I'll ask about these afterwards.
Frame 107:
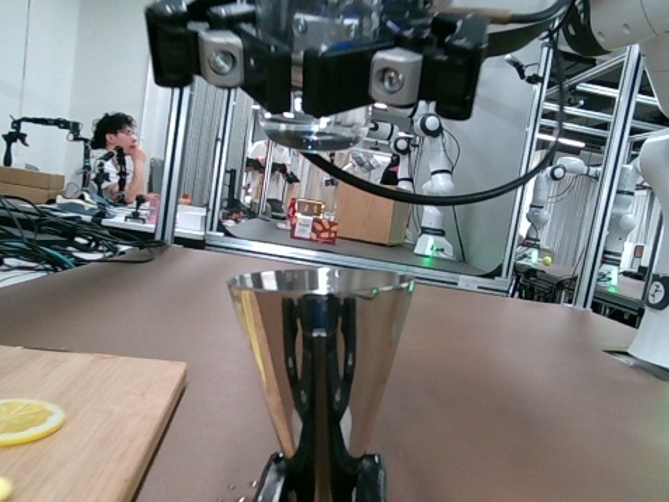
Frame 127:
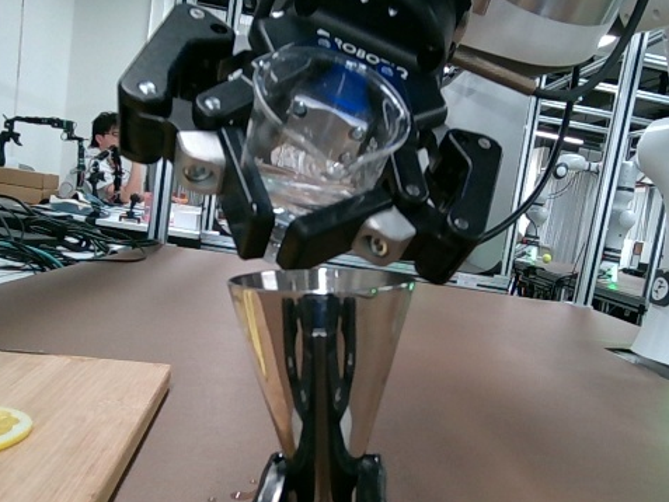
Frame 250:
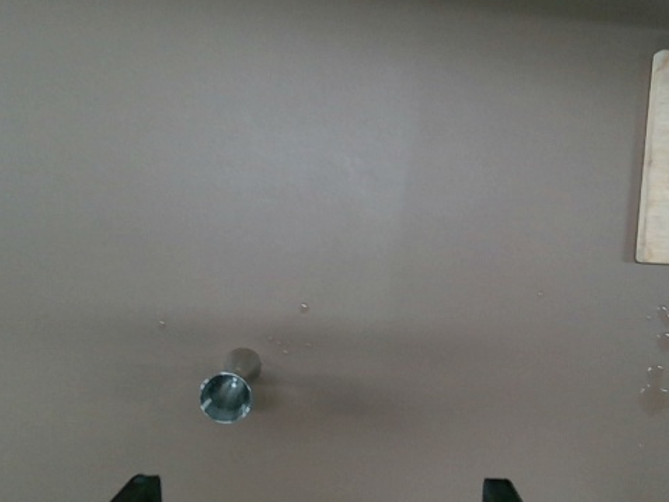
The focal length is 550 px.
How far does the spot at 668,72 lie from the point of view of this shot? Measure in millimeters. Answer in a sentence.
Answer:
From the viewpoint of this photo, the spot at 668,72 is 591 millimeters away.
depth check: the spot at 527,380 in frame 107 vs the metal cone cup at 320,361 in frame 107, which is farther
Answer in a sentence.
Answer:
In terms of distance to the camera, between the spot at 527,380 in frame 107 and the metal cone cup at 320,361 in frame 107 the larger belongs to the spot at 527,380 in frame 107.
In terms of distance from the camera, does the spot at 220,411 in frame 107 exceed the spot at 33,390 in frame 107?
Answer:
yes
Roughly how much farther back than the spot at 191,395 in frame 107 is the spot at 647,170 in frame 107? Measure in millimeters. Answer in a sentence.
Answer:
Behind the spot at 191,395 in frame 107, at a greater camera distance, sits the spot at 647,170 in frame 107, by 423 millimeters.
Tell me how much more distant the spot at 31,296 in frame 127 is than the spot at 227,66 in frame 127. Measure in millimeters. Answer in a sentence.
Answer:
The distance from the camera to the spot at 31,296 in frame 127 minus the distance to the spot at 227,66 in frame 127 comes out to 450 millimeters.
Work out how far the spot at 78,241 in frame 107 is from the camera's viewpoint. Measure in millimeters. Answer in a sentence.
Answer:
From where the picture was taken, the spot at 78,241 in frame 107 is about 1190 millimeters away.
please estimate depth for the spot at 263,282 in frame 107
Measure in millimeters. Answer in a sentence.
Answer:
In camera coordinates, the spot at 263,282 in frame 107 has a depth of 138 millimeters.
